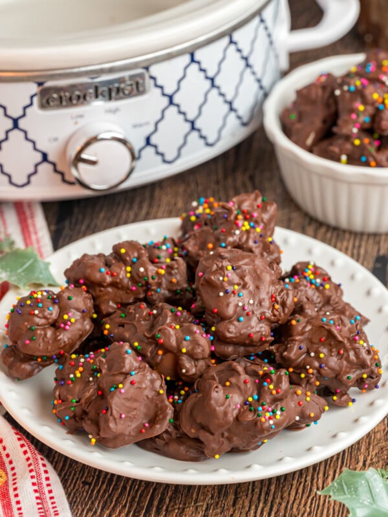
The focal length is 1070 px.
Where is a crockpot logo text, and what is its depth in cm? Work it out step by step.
Position in the image: (92, 91)
Endpoints: (39, 99), (147, 83)
Size in the image = sqrt((147 - 39)^2 + (99 - 83)^2) = 109 px
Real size: about 6.2 cm
Distance from the camera = focal length * real size / size in the image = 1070 * 6.2 / 109 = 60.9 cm
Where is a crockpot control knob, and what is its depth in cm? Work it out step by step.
Position in the image: (100, 156)
Endpoints: (81, 127), (119, 184)
Size in the image = sqrt((119 - 81)^2 + (184 - 127)^2) = 69 px
Real size: about 4.0 cm
Distance from the camera = focal length * real size / size in the image = 1070 * 4.0 / 69 = 62.0 cm
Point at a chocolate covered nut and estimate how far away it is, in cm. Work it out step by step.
Position in the image: (245, 406)
Endpoints: (180, 416), (323, 399)
Size in the image = sqrt((323 - 180)^2 + (416 - 399)^2) = 144 px
Real size: about 6.5 cm
Distance from the camera = focal length * real size / size in the image = 1070 * 6.5 / 144 = 48.3 cm
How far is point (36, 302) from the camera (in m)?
0.519
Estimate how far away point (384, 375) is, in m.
0.531
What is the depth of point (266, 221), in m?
0.570
